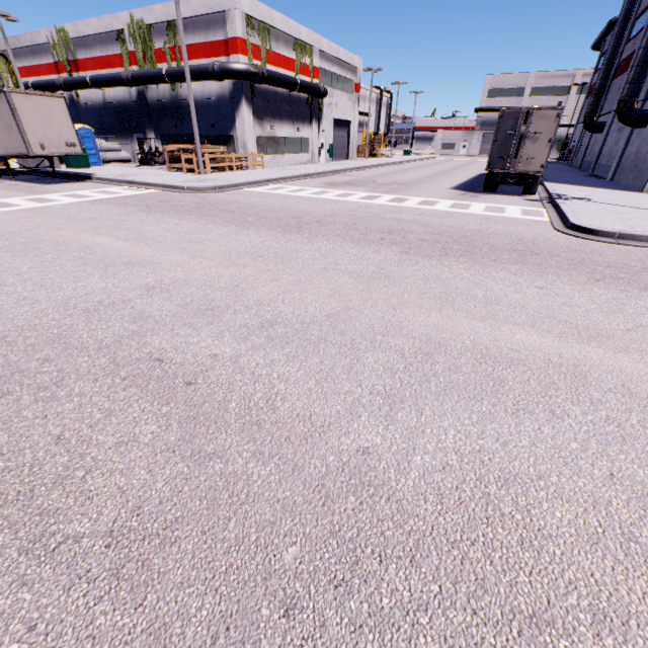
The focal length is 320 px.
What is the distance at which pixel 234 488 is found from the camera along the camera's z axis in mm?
2555

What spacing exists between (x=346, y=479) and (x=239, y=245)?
7.02 meters

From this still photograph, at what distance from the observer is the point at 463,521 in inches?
93.1

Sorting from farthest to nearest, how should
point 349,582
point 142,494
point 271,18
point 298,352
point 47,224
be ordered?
point 271,18 > point 47,224 > point 298,352 > point 142,494 > point 349,582

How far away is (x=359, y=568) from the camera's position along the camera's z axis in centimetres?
209

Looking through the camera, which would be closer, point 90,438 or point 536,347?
point 90,438

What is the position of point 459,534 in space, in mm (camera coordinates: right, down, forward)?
(956, 1486, 2291)

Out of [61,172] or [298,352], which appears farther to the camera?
[61,172]

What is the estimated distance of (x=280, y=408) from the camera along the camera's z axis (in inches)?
131

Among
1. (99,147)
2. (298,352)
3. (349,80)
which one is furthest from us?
(349,80)

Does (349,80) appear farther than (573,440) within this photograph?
Yes

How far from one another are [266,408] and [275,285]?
10.7 ft

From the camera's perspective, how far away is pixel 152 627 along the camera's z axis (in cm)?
182

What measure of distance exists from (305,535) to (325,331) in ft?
9.13

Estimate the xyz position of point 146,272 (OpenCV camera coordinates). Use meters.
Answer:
(-3.60, -1.04, 6.56)

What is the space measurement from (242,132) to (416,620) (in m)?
30.4

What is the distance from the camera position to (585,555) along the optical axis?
2.19m

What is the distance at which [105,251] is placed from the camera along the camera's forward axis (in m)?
7.71

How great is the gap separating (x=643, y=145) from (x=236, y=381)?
93.6 feet

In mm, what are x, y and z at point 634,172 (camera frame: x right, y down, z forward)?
(19216, -9373, 20062)

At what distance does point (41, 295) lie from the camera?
5555mm

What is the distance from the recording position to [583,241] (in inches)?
372

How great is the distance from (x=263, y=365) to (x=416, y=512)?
7.51 ft
